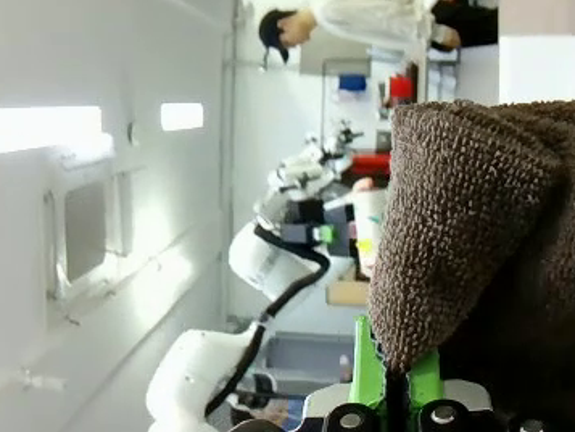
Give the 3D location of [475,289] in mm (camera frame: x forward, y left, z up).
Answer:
(110, -37, -15)

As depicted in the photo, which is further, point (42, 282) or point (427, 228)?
point (42, 282)

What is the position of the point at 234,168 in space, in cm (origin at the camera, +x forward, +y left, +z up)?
(576.5, 52.4, 46.6)

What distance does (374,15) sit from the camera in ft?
7.387

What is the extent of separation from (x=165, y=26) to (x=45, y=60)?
162.3 centimetres

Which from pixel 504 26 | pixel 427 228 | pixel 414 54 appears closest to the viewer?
pixel 427 228

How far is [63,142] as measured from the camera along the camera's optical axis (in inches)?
106.93

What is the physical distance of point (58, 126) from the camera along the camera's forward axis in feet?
8.753

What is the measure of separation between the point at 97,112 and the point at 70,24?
535 mm

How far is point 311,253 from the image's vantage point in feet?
3.302

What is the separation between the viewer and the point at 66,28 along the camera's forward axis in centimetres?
266.7

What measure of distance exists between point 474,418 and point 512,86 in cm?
55.4

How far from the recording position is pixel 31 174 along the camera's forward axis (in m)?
2.443

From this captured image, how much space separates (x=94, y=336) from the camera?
3.078 m

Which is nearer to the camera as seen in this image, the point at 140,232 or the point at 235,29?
the point at 140,232

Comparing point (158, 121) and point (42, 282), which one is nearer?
point (42, 282)

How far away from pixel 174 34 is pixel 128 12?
0.822m

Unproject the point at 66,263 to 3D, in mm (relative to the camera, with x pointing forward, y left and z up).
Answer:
(2783, 1095, -246)

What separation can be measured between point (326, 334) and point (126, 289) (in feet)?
9.053

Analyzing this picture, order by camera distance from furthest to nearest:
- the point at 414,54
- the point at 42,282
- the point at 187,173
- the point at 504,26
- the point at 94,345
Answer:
the point at 187,173, the point at 94,345, the point at 42,282, the point at 414,54, the point at 504,26

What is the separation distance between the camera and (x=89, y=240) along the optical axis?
3036mm

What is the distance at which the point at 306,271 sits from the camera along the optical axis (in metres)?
1.034

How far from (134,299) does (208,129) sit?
198.5 centimetres
